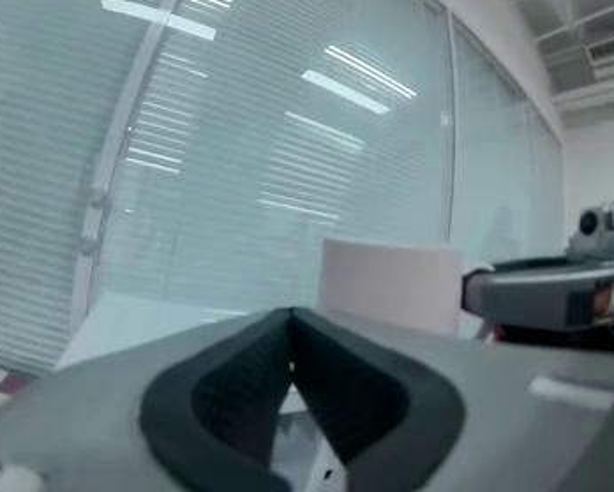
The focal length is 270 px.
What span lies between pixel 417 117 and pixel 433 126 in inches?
4.39

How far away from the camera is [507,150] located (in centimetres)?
140.3

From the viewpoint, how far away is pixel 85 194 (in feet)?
1.393

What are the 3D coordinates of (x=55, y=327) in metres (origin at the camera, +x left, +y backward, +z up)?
(0.515, -0.431, -0.206)

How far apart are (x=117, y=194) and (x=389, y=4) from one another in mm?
1232

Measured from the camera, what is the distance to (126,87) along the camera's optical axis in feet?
1.383

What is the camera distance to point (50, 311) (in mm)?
422

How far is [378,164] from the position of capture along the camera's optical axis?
2.716 feet

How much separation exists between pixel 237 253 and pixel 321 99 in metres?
0.492

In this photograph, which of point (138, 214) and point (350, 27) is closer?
point (138, 214)

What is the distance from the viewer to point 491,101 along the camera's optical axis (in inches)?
50.39

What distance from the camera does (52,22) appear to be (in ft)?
0.976

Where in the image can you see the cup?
(392, 281)

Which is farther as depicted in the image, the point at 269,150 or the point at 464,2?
the point at 464,2

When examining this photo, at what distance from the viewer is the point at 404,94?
0.876 metres

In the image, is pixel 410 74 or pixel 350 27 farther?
pixel 410 74

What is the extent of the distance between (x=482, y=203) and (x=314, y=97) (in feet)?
3.490

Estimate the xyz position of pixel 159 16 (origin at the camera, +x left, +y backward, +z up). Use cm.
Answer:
(34.6, -41.8, 53.1)
